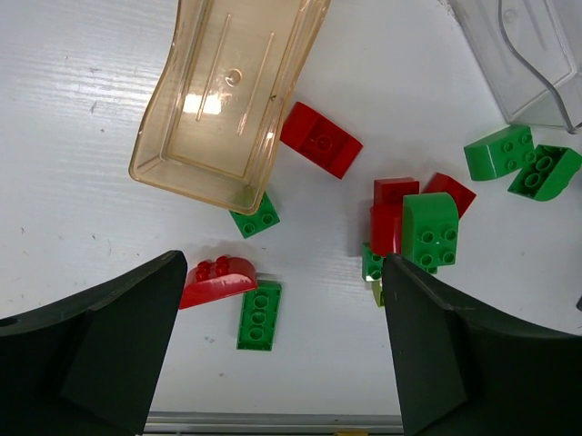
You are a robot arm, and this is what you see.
Could you estimate how far the spot at pixel <501, 194> is from the camera?
Depth: 32.0 centimetres.
What's nearer the camera in this picture, the spot at pixel <55, 84> or the spot at pixel <239, 410>?
The spot at pixel <55, 84>.
Compute the norm of the vector from the flat green lego at <259, 313> to the spot at pixel <55, 84>.
Best guess: 23.4 centimetres.
Where along the depth axis is the flat green lego at <259, 313>, counting from the camera?
It's about 31.2 centimetres away.
How far back from the lens is the red curved lego at <219, 277>?
About 27.4 centimetres.
Give me the range from the camera to the spot at pixel <249, 157>.
28.0 centimetres from the camera.
How far does the spot at pixel <420, 377> lie from the point of view of this shot?
9.6 centimetres or so.
